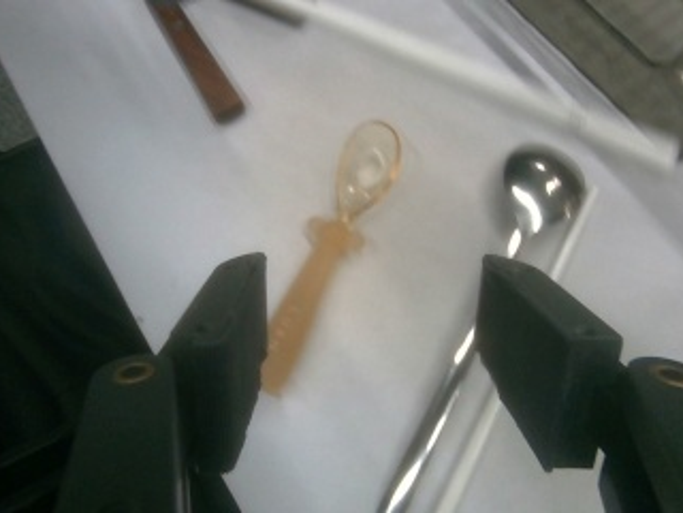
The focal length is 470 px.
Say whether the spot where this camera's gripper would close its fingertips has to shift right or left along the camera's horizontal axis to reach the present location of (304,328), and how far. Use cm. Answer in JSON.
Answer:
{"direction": "left", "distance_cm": 2.2}

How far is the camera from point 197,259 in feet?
0.704

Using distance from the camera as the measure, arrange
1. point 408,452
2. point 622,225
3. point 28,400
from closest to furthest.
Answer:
point 408,452, point 622,225, point 28,400

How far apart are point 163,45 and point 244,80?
0.052 meters

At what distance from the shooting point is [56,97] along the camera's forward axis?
0.244 meters

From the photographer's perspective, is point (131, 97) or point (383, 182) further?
point (131, 97)

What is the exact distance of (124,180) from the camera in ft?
0.748

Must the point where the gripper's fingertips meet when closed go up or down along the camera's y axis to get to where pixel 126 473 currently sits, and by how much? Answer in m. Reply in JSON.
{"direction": "down", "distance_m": 0.017}

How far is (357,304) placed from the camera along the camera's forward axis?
206 millimetres

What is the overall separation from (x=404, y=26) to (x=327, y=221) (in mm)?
119

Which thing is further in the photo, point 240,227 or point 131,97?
point 131,97

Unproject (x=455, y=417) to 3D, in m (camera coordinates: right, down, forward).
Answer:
(0.047, 0.066, 0.192)

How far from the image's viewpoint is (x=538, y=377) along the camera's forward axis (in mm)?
78

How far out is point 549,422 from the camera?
74 millimetres

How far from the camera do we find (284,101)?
236mm

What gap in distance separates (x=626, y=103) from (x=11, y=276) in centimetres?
34.2

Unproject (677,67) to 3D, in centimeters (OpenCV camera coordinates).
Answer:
(16.3, -9.1, 22.7)

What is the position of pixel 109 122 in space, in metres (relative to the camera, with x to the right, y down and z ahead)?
(-0.121, -0.069, 0.238)

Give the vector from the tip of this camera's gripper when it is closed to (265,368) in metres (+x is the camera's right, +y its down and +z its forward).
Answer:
(-0.036, 0.038, 0.071)

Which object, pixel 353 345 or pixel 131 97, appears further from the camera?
pixel 131 97

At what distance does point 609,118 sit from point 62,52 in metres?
0.288

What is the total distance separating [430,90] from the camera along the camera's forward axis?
0.234 meters

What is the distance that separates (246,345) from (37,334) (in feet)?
0.741

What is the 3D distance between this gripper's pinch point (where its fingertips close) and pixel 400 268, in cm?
9.9

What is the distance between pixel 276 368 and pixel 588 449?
0.130 meters

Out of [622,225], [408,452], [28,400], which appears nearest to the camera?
[408,452]

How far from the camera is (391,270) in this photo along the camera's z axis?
210 mm
